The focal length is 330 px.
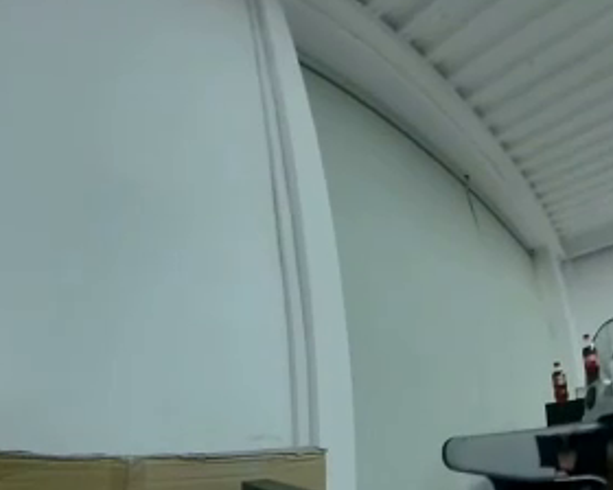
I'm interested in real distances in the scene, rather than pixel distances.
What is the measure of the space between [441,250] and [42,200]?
1.667 meters

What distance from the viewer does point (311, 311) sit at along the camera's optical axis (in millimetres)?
580

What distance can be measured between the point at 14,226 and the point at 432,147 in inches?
90.19

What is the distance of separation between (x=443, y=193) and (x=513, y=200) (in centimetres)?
125.3

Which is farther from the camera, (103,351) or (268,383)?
(268,383)

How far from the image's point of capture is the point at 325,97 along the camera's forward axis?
1.555 m

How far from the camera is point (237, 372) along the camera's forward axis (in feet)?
1.497

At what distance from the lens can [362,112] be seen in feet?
5.778

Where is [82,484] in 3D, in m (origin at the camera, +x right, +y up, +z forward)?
(-0.227, -0.239, 0.226)

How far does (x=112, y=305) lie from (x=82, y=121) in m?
0.334

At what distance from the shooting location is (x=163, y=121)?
0.601 metres

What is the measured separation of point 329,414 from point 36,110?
0.702 metres

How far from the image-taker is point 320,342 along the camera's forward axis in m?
0.560

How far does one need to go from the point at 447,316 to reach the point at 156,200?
1.364m

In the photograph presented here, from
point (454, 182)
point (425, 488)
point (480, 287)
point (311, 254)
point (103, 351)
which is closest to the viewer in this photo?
point (103, 351)

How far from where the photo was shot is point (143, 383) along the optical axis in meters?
0.356

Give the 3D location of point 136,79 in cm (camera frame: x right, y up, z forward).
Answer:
(-31.1, 35.0, 61.3)

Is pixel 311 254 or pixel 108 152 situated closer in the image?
pixel 108 152

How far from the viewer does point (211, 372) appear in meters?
0.428

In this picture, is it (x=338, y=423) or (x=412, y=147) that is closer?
(x=338, y=423)

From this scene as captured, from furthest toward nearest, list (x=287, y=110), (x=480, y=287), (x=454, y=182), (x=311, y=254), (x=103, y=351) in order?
(x=454, y=182)
(x=480, y=287)
(x=287, y=110)
(x=311, y=254)
(x=103, y=351)

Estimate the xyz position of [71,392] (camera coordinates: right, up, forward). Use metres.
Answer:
(-0.270, -0.159, 0.291)

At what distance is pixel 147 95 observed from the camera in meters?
0.612
